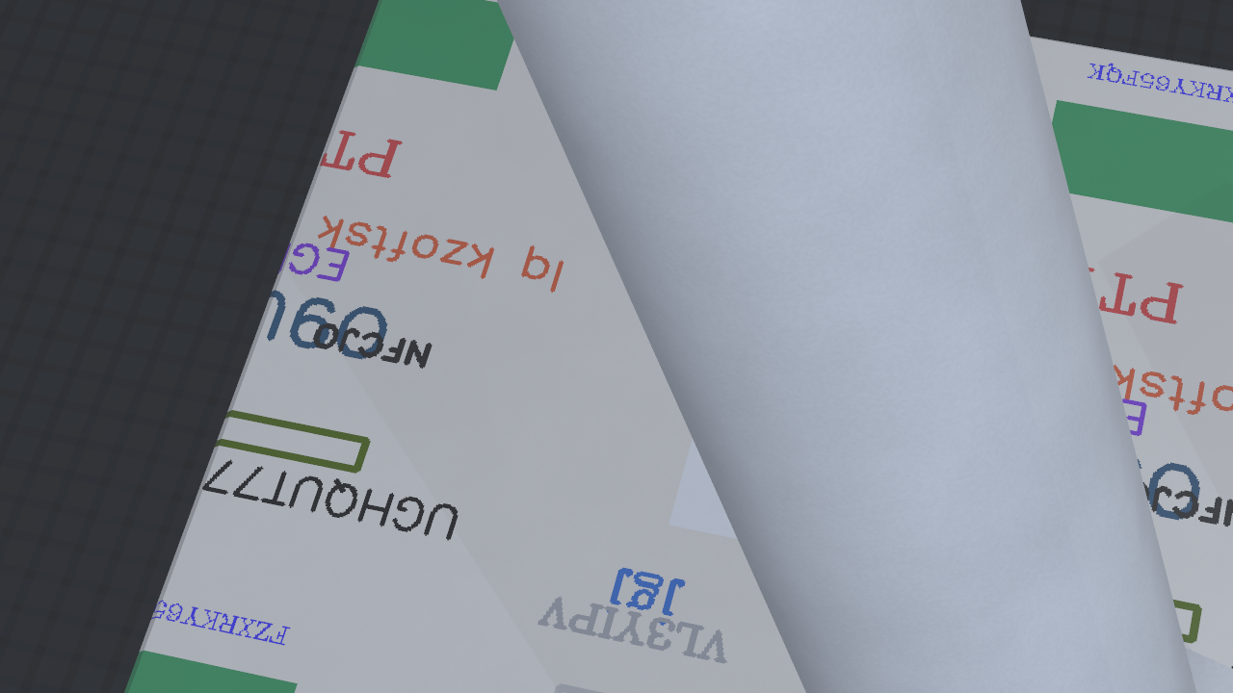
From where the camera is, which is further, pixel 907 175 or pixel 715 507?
pixel 715 507

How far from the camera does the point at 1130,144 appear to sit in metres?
1.01

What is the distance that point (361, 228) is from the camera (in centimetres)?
100.3

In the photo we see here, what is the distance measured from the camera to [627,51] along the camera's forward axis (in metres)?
0.40

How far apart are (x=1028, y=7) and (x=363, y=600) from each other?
1264 mm

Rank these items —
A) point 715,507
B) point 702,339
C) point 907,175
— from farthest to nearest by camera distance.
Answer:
point 715,507
point 702,339
point 907,175

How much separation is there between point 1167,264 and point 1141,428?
64 mm

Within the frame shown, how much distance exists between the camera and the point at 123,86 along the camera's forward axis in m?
2.10

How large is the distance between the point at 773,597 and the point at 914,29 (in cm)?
14.7

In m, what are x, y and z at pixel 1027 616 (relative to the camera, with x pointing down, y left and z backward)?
(0.046, -0.070, -0.503)

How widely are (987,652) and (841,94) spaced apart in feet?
0.46

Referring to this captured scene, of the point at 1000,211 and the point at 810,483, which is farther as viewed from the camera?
the point at 810,483

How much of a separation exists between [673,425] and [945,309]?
518 millimetres

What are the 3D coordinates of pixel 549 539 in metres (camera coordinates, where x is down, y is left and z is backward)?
(0.061, 0.021, -0.938)

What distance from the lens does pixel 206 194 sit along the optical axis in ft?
6.71

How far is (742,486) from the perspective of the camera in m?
0.48

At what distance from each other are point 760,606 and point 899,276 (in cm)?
50.0

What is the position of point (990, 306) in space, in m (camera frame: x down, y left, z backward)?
(-0.006, -0.056, -0.446)

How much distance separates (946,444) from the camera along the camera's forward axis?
46.1 cm

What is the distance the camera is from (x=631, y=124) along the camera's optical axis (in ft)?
1.34

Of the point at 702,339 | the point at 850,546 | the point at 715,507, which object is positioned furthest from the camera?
the point at 715,507

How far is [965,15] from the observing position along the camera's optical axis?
1.347 feet
